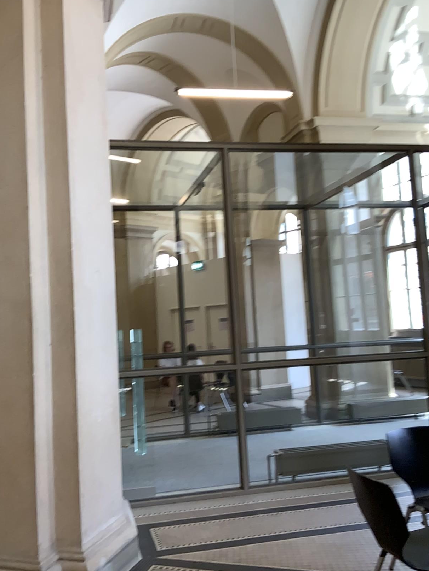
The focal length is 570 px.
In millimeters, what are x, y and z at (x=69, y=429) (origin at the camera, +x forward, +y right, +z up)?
(3469, -890, -879)

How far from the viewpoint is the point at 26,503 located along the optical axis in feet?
10.7

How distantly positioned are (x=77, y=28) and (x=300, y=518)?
3.86 metres

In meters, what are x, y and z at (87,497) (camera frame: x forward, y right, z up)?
(3.43, -0.76, -1.28)

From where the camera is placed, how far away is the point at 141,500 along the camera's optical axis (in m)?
4.79

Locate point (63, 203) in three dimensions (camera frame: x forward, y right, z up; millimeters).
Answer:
(3567, -954, 520)

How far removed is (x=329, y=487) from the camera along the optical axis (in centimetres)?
498

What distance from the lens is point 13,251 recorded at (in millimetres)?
3354

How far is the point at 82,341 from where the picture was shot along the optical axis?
3.60 metres

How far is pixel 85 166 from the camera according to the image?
148 inches

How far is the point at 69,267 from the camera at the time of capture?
3.59 m

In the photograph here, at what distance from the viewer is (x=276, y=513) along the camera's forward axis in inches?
174

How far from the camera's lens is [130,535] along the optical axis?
3786mm

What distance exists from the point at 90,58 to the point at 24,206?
1244 mm

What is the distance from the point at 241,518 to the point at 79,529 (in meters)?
1.45
